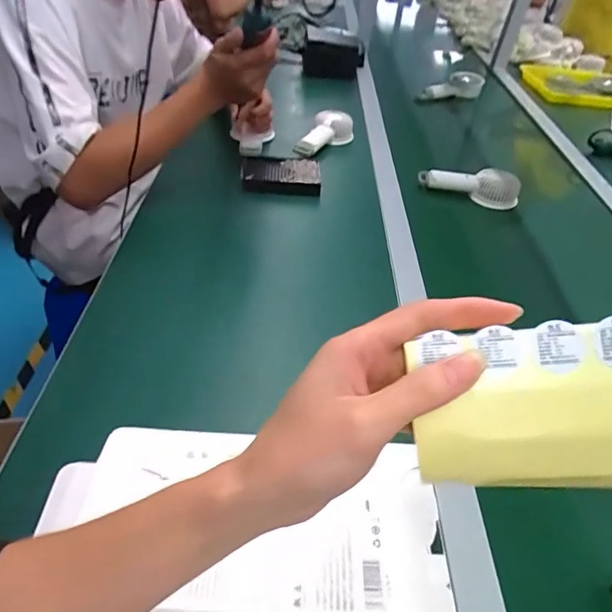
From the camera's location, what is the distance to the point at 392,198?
92.2cm

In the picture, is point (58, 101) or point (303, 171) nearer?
point (58, 101)

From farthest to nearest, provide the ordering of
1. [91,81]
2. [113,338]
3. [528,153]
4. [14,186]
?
[528,153], [113,338], [14,186], [91,81]

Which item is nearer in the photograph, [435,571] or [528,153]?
[435,571]

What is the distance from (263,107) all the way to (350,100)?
1.138ft

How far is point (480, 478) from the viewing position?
0.766ft

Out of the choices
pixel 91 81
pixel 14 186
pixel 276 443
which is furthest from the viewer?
pixel 14 186

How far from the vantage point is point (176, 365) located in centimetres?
108.4

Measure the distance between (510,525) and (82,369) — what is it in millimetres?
926

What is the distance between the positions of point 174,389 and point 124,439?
710 mm

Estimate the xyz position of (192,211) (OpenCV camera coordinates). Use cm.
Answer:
(-22.7, -18.8, 89.5)

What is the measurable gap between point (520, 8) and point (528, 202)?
666mm

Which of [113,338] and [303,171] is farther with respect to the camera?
[113,338]

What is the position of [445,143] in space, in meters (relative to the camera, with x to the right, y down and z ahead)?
(0.376, -0.438, 1.207)

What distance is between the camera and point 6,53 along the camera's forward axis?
0.62m

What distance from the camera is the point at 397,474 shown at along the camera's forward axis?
1.301 ft

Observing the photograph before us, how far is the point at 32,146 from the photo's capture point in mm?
653

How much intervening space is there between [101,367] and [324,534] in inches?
33.09

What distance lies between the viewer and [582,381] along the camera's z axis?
20.3 cm

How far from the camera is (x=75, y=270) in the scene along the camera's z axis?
90.1 cm

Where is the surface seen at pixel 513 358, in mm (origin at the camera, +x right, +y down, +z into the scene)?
(97, 24, 210)

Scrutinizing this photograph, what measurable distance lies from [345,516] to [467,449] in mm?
182

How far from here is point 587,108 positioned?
114.2 centimetres
